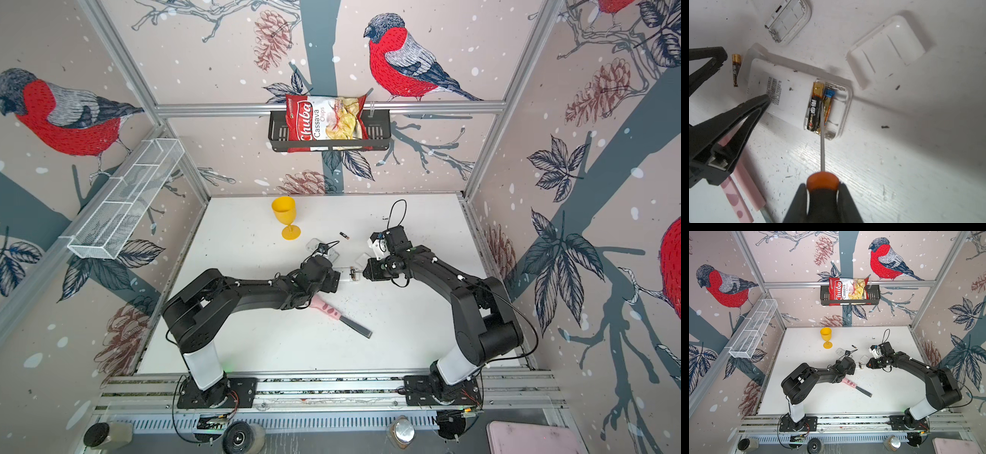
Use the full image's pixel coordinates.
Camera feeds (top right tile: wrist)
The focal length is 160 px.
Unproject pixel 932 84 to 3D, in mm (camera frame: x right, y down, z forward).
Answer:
(73, -20, 130)

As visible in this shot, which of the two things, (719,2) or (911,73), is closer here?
(911,73)

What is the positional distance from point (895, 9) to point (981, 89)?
0.279 ft

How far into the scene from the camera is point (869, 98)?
148 millimetres

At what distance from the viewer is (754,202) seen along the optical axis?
20.0cm

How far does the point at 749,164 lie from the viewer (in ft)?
0.711

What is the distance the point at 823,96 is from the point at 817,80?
0.015 meters

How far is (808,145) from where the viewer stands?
0.582ft

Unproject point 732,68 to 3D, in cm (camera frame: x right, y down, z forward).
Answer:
(-15.5, -5.9, 21.6)

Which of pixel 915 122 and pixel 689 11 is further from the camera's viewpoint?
pixel 689 11

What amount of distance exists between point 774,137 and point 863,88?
0.124 metres

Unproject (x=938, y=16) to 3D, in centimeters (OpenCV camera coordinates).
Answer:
(7.6, -6.8, 12.4)

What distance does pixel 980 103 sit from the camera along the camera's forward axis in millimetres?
121

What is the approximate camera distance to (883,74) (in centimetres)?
14.1

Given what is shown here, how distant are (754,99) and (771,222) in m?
0.158

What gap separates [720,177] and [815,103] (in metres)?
0.107

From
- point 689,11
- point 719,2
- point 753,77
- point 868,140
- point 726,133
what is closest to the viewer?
point 726,133

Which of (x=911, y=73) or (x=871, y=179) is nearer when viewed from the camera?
(x=911, y=73)

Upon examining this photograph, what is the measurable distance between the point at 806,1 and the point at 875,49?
95 millimetres

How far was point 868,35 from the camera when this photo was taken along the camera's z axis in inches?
5.36

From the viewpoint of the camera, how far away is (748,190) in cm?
20.0

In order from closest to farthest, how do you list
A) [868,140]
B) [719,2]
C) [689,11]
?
[868,140], [719,2], [689,11]

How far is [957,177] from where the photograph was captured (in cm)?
13.1
